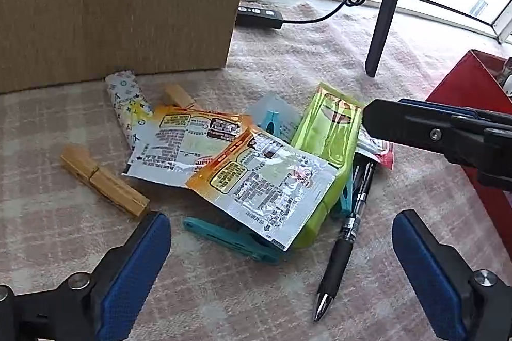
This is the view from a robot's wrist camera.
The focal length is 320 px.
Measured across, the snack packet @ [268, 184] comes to 5.7 centimetres.
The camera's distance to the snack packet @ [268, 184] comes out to 15.5 centimetres.
